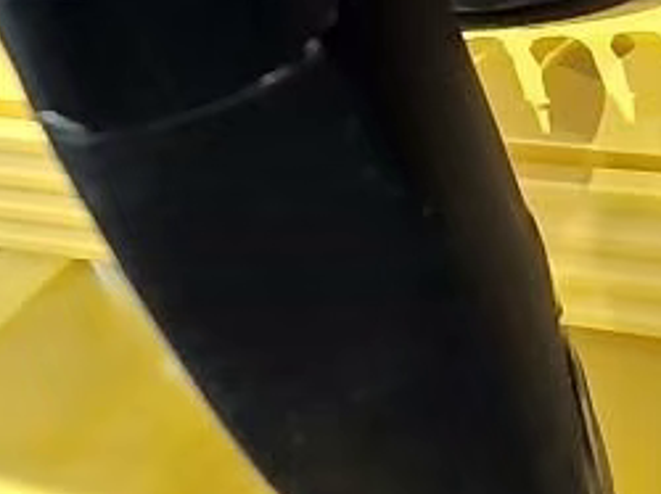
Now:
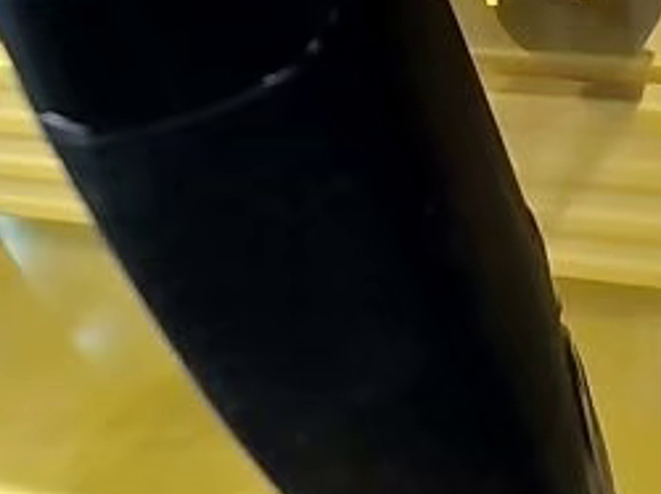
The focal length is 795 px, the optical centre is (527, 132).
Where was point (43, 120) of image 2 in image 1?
on the gripper
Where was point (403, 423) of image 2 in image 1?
on the gripper
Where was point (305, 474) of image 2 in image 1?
on the gripper
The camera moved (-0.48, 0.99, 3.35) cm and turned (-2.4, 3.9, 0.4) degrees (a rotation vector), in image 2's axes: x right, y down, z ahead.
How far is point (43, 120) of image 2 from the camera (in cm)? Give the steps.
In image 1: it moves with the camera, so can't triangulate
Depth by eye: about 5.0 cm
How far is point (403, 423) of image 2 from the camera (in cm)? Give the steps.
In image 1: it moves with the camera, so can't triangulate
Depth by eye: about 6.1 cm
